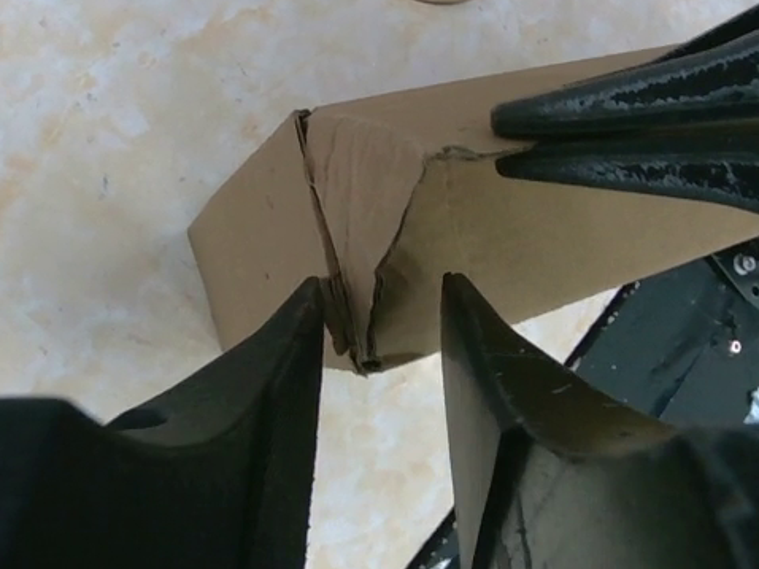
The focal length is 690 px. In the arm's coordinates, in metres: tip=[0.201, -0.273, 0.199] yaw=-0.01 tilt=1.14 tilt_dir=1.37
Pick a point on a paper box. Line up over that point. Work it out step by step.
Paper box: at (367, 202)
Going straight down, the gripper lands at: (386, 291)
Error right in the image ≈ -0.010 m
Error up in the image ≈ 0.016 m
Image right, in the arm's axes = (cos(yaw), sin(yaw)) = (cos(-0.01), sin(-0.01)) = (1.000, -0.010)
Image up, in the arm's axes = (-sin(yaw), cos(yaw)) = (0.010, 1.000)
Move = error right × image right + error up × image up = -0.010 × (1.000, -0.010) + 0.016 × (0.010, 1.000) = (-0.010, 0.016) m
Target = tip + move = (0.201, -0.273) + (-0.010, 0.016) = (0.191, -0.257) m
Length of the move = √((-0.010)² + 0.016²) = 0.019 m
Already lined up (within 0.02 m)? 0.019 < 0.02, so yes
